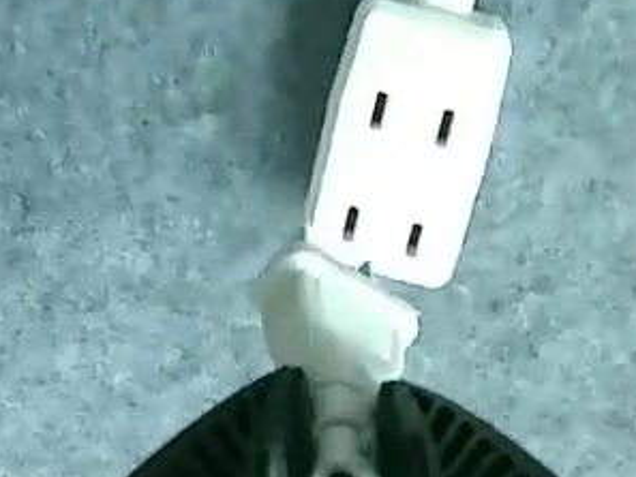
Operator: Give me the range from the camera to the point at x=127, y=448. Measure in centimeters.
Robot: Approx. 23.4 centimeters.
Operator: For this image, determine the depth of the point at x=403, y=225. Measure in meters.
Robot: Approx. 0.176 meters.
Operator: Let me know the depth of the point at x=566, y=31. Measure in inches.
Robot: Approx. 6.9 inches.
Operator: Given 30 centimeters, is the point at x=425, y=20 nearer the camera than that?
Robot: Yes.
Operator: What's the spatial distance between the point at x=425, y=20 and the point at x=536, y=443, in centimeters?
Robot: Approx. 10.8 centimeters.
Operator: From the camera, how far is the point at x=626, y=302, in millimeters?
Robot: Approx. 200 millimeters.
